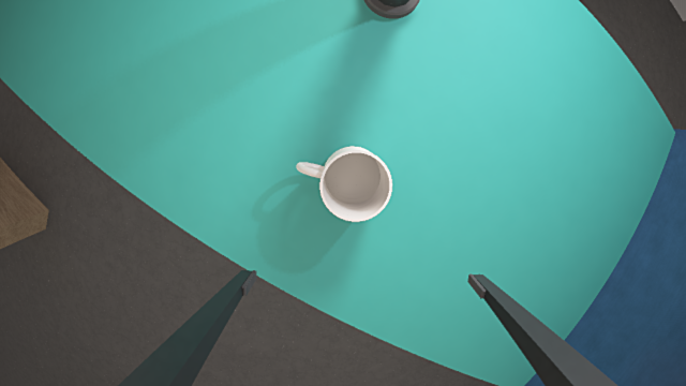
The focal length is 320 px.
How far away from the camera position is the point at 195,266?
1374 millimetres

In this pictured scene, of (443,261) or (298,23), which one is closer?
(298,23)

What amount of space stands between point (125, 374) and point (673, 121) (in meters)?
4.035

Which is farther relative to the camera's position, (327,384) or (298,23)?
(327,384)

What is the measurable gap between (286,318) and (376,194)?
1185 millimetres

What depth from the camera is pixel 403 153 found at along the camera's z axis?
47.7 centimetres

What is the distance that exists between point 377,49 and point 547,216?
1.369ft

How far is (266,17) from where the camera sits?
1.413ft

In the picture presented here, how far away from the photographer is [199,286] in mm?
1396

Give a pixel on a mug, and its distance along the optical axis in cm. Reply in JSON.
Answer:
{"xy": [352, 183], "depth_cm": 48.0}

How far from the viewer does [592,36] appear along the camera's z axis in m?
0.438

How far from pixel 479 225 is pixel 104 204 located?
64.83 inches

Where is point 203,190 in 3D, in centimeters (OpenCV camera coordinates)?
(-22.5, -0.4, 48.1)

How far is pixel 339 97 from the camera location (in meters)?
0.459

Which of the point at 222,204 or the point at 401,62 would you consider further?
the point at 222,204

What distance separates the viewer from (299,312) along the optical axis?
1429mm

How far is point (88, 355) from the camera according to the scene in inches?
59.14

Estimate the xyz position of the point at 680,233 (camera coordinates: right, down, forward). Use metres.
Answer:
(0.702, 0.084, 0.394)
